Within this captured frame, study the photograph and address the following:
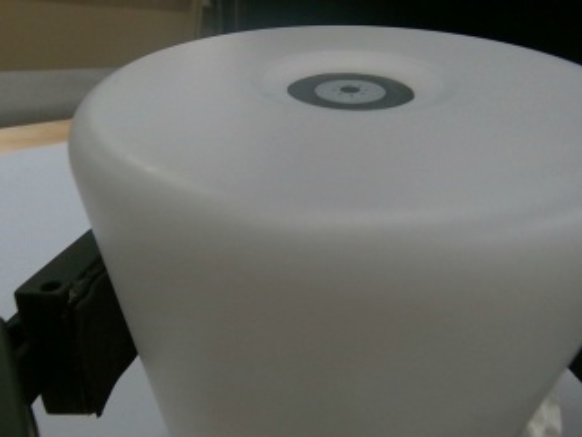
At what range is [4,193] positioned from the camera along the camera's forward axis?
0.996 feet

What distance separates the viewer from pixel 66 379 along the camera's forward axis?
75 millimetres

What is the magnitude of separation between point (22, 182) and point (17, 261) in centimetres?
9.6

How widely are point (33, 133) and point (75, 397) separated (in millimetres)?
423

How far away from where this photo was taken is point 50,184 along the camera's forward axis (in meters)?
0.326

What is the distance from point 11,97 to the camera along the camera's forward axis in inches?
55.66

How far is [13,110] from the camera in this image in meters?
1.444

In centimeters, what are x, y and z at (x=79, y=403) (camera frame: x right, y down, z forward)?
(-4.2, 3.7, 7.7)

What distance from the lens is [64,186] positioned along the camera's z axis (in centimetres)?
32.9

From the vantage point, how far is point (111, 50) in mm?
1586

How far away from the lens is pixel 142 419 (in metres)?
0.193

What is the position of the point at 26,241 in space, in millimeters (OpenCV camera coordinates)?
(-183, 16, 270)

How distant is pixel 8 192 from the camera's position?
0.307 metres

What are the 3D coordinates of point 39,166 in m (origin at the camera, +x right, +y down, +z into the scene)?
(-0.221, -0.045, 0.343)

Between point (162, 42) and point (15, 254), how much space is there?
5.609ft
